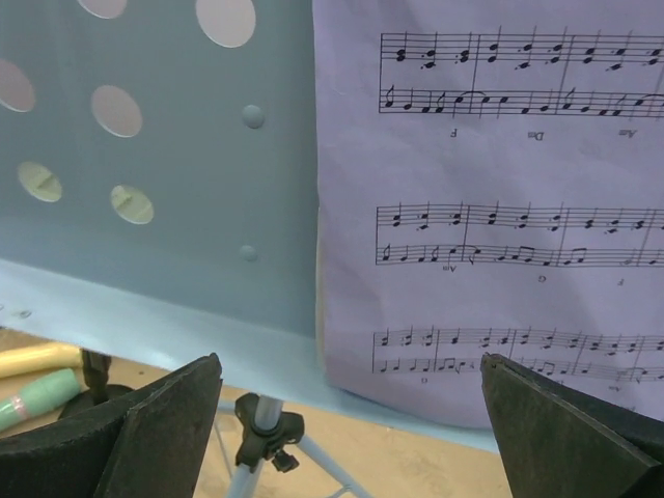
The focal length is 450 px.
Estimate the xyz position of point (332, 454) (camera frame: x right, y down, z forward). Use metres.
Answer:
(0.001, 0.297, 0.644)

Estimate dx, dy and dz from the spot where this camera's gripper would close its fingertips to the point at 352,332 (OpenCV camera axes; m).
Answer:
(0.002, -0.006, 0.025)

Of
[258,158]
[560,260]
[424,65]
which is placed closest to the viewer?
[424,65]

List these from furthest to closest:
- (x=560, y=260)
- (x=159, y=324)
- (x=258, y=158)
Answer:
1. (x=159, y=324)
2. (x=258, y=158)
3. (x=560, y=260)

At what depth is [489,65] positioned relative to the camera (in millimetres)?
123

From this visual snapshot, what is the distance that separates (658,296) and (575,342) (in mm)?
33

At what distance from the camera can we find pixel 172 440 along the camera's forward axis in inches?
4.20

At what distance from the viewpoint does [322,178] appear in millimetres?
141

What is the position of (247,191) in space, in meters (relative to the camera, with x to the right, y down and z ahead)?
(-0.033, -0.023, 0.181)

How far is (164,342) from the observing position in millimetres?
219

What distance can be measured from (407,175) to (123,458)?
0.104m

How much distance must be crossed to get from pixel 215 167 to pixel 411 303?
0.300ft

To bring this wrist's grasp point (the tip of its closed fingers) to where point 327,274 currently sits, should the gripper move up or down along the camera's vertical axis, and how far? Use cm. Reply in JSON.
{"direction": "up", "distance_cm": 2.9}

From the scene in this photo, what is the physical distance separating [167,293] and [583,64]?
7.88 inches

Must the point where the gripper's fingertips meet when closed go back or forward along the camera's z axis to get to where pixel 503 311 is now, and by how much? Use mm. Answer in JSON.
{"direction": "forward", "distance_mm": 18}

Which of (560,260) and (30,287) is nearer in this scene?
(560,260)

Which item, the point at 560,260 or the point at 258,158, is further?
the point at 258,158

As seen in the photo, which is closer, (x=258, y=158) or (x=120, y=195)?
(x=258, y=158)

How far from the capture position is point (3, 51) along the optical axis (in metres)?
0.168

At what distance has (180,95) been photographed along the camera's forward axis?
163 millimetres

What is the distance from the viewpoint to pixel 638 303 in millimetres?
156

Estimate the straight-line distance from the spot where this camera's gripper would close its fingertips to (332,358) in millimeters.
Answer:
35

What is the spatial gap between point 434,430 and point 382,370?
0.154 ft

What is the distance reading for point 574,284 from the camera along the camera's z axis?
6.08 inches

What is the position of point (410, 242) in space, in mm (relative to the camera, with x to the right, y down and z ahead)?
(27, -2, 152)

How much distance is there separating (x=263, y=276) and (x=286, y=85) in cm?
8.9

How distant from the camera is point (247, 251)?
0.659ft
